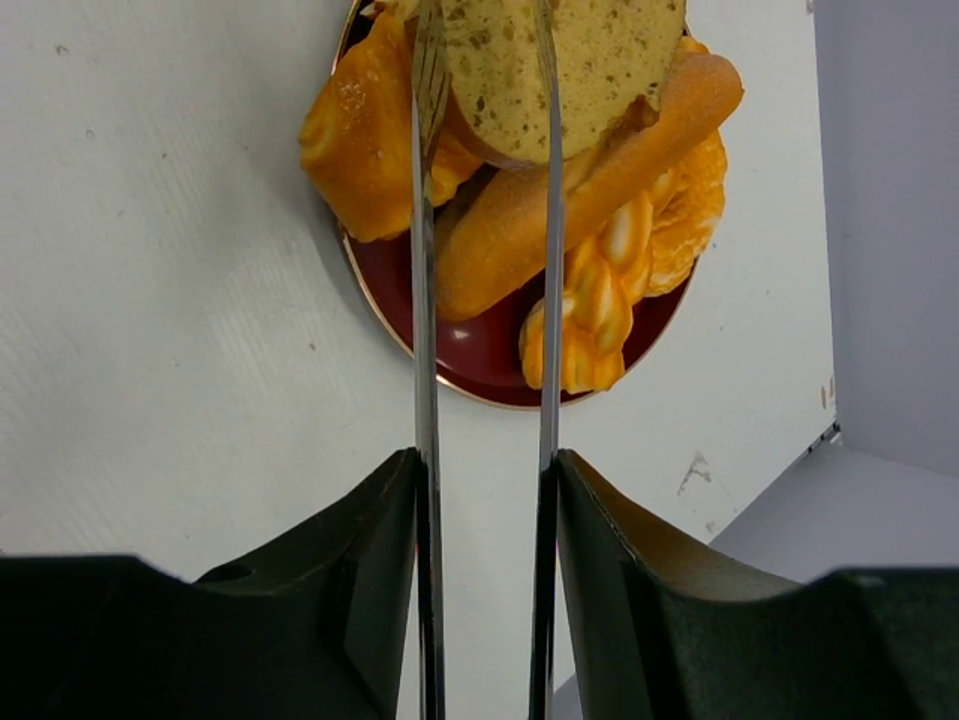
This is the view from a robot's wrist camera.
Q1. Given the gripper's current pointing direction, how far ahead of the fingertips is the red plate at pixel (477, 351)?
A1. About 16.6 cm.

